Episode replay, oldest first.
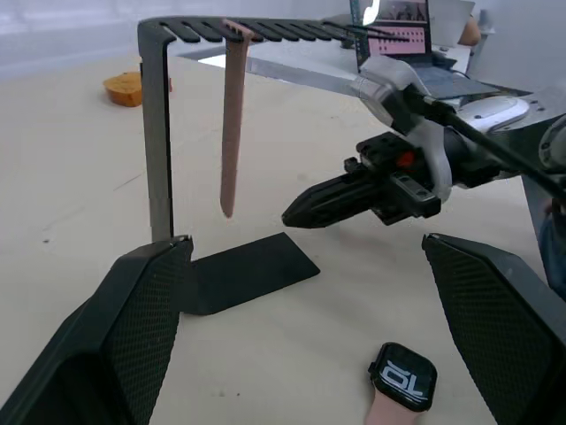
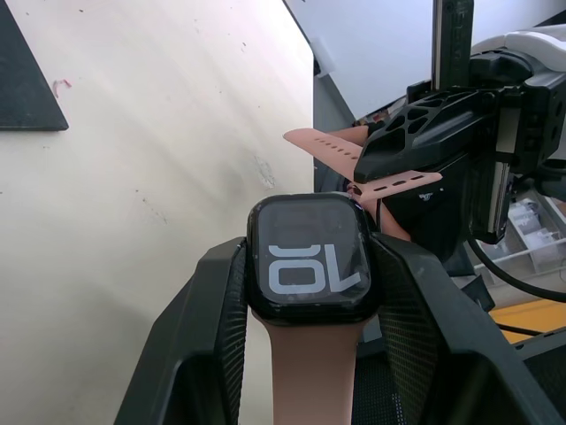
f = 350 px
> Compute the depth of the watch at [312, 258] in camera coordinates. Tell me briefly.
Estimated at 90 mm.
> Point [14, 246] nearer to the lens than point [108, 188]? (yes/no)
yes
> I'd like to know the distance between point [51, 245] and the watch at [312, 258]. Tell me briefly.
approx 78 mm
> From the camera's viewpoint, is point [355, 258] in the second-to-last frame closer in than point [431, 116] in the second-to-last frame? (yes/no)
no
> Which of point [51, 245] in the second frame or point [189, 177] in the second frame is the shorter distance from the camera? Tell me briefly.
point [51, 245] in the second frame
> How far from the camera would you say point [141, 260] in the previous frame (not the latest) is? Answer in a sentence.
It's about 74 mm away.
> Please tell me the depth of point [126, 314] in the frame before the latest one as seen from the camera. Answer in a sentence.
Point [126, 314] in the frame before the latest one sits about 62 mm away.
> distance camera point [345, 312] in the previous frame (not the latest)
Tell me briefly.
Roughly 248 mm.
